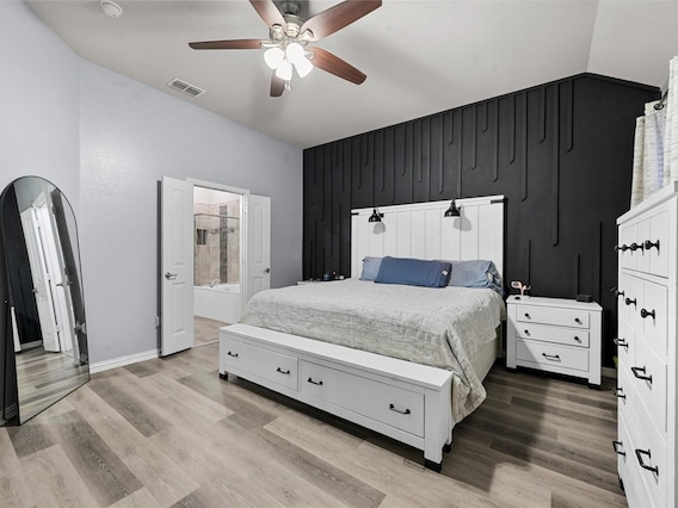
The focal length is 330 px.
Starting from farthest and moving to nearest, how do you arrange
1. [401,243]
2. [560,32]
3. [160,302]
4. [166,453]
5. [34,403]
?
[401,243] → [160,302] → [560,32] → [34,403] → [166,453]

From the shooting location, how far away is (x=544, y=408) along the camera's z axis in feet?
7.80

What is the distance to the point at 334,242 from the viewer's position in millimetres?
4929

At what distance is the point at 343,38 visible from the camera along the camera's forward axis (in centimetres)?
253

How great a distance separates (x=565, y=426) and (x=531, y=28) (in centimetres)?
277

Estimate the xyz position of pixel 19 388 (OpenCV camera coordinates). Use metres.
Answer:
(-2.04, 0.86, 1.97)

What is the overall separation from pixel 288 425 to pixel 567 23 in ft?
11.1

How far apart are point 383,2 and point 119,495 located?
315cm

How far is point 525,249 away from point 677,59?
2.47m

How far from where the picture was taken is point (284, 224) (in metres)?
5.03

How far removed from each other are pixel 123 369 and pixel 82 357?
42cm

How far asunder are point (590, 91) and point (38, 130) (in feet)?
15.3

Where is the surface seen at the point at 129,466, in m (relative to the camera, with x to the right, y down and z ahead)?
(-1.08, 1.10, 1.62)

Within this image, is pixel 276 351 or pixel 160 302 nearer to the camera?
pixel 276 351

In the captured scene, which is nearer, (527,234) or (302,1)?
(302,1)

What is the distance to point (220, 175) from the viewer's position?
13.1 feet

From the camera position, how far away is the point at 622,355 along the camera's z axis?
1.57m

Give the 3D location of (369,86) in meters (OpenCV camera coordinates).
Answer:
(0.30, -1.69, 3.32)

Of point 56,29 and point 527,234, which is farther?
point 527,234

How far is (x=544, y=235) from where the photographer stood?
133 inches

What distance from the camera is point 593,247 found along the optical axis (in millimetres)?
3141

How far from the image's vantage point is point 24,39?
218 centimetres

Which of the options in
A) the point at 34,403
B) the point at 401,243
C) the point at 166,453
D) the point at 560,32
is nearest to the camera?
the point at 166,453
